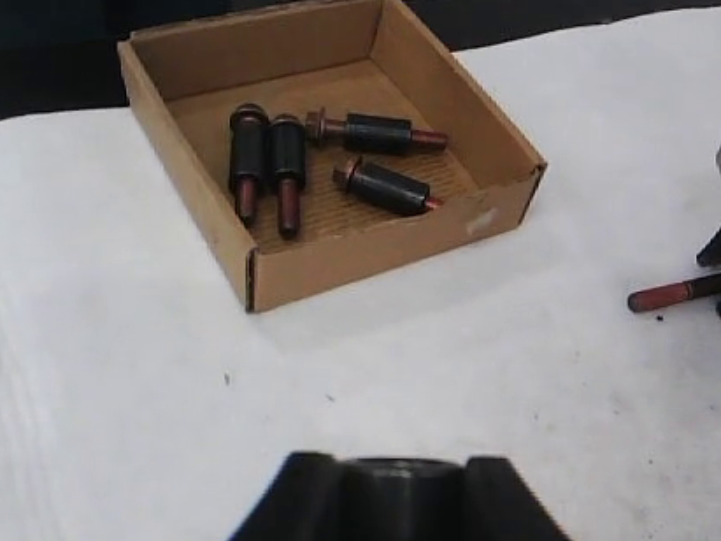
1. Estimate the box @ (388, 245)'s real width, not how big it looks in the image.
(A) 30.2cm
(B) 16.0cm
B
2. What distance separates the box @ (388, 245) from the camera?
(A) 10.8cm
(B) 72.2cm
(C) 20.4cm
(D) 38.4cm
D
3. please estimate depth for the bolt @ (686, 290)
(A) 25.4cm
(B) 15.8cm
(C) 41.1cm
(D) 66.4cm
C
